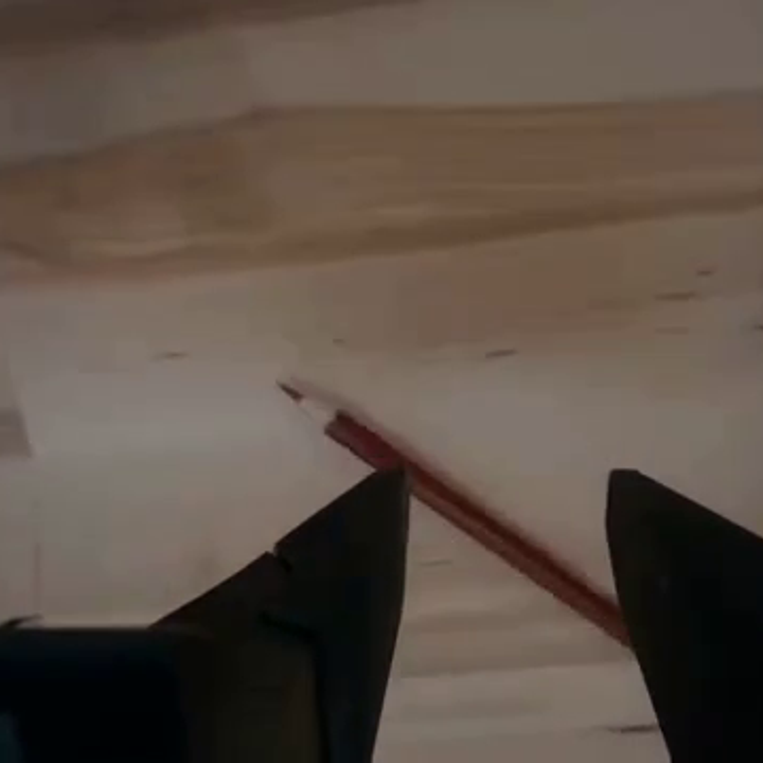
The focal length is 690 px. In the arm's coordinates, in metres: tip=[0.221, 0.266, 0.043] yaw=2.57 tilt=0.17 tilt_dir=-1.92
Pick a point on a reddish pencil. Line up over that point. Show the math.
Reddish pencil: at (463, 511)
Spot straight below the gripper: (508, 425)
Offset right in the image ≈ -0.011 m
Offset up in the image ≈ -0.022 m
Image right, in the arm's axes = (cos(yaw), sin(yaw)) = (cos(2.57), sin(2.57)) = (-0.841, 0.541)
Image up, in the arm's axes = (-sin(yaw), cos(yaw)) = (-0.541, -0.841)
Move = offset right * image right + offset up * image up = -0.011 * (-0.841, 0.541) + (-0.022) * (-0.541, -0.841) = (0.021, 0.013) m
New position = tip + move = (0.221, 0.266) + (0.021, 0.013) = (0.242, 0.279) m
Length of the move = sqrt(0.021^2 + 0.013^2) = 0.025 m
Already lined up (within 0.02 m)? 0.025 >= 0.02, so no
